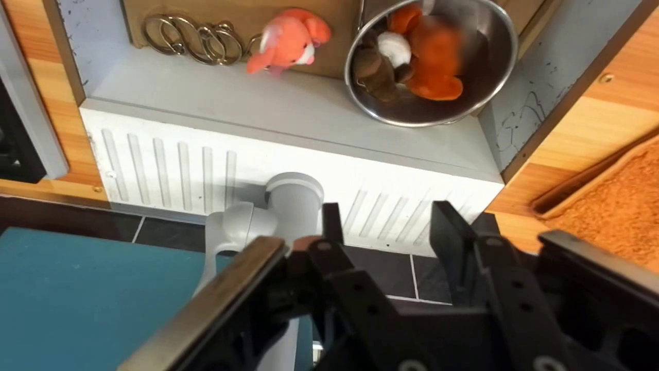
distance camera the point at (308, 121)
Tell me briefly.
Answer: That's 29.7 cm.
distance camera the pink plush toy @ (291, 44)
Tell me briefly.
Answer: That's 28.6 cm.
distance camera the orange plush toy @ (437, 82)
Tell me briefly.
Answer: That's 28.7 cm.
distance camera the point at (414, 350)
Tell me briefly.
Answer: That's 7.2 cm.
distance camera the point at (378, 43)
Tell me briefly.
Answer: That's 27.6 cm.
